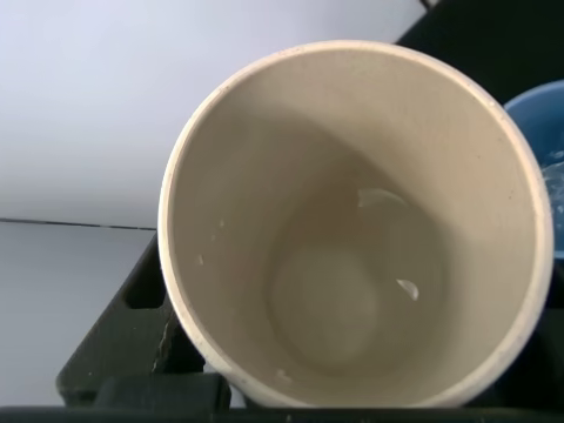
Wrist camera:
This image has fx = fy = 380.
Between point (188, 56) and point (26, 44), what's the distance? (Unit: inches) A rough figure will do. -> 4in
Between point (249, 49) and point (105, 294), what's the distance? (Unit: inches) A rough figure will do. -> 12in
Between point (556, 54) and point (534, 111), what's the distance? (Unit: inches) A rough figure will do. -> 4in
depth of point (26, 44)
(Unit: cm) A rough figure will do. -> 28cm
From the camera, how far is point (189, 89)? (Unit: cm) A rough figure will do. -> 34cm
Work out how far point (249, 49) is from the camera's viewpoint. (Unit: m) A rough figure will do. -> 0.31m
